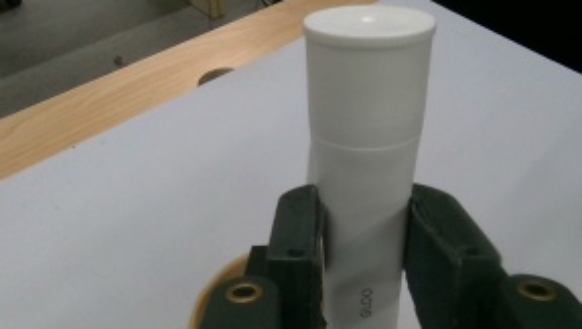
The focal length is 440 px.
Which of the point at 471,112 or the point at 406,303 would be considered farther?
the point at 471,112

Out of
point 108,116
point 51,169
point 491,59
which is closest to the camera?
point 51,169

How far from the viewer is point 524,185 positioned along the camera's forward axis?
1.040 feet

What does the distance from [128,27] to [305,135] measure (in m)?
1.503

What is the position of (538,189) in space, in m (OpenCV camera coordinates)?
(0.183, 0.019, 0.314)

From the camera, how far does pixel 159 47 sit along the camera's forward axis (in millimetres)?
1574

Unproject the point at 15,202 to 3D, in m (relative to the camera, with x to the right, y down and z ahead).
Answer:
(-0.186, 0.026, 0.305)

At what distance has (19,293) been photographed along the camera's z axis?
0.852 ft

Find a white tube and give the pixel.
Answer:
(368,157)

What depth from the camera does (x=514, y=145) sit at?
13.62 inches

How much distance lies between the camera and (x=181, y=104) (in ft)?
1.239

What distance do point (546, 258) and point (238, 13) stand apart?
1.629 m

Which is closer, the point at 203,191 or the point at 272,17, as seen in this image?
the point at 203,191

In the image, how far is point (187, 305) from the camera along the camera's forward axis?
0.253 meters

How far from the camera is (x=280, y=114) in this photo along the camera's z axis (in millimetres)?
370

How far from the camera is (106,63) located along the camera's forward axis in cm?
150.2

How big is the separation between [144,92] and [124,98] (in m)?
0.019

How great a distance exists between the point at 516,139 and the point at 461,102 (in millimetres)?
57
